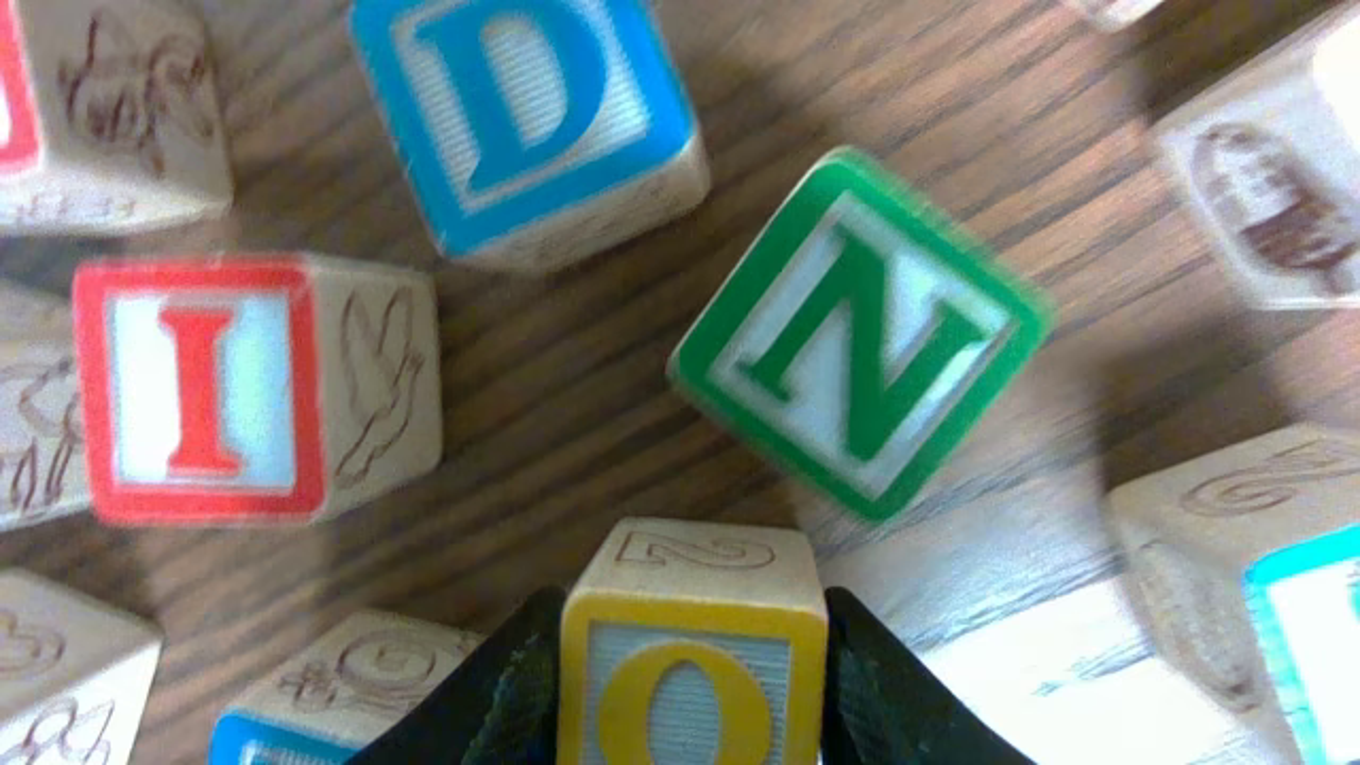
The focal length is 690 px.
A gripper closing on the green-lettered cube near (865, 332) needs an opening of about 2.9 cm.
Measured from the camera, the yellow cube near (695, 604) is 7.5 cm away.
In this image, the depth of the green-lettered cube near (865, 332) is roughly 7.1 cm.
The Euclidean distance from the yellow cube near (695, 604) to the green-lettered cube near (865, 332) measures 3.4 cm.
